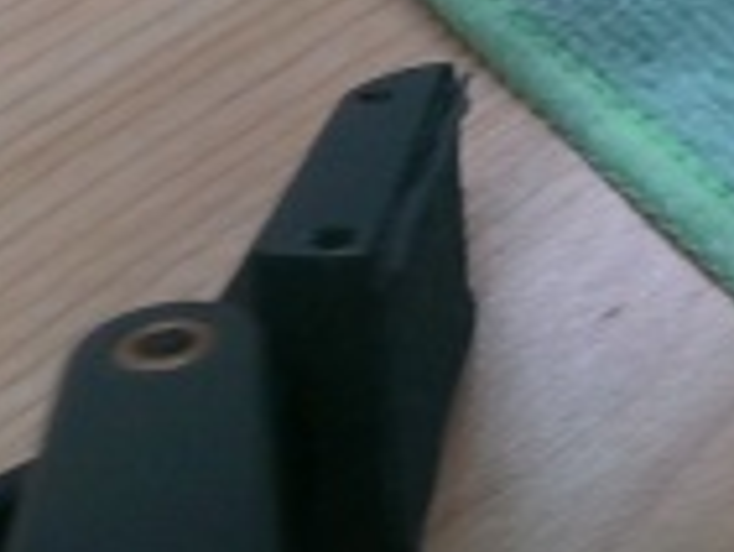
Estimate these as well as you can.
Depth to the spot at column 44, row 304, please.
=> around 118 mm
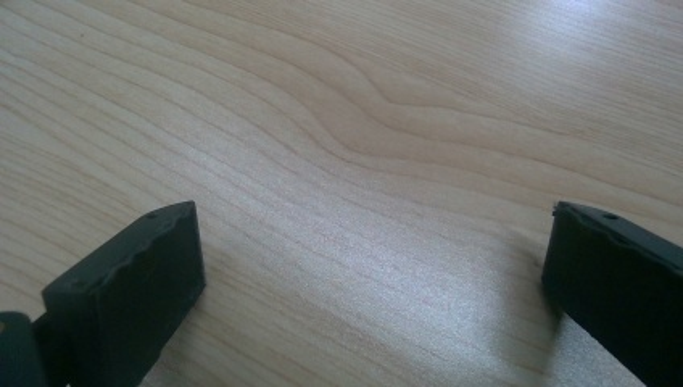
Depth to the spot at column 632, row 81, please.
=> around 128 mm
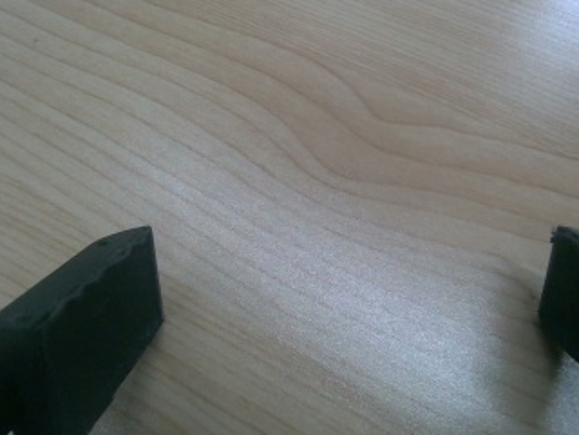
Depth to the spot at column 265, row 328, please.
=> around 96 mm
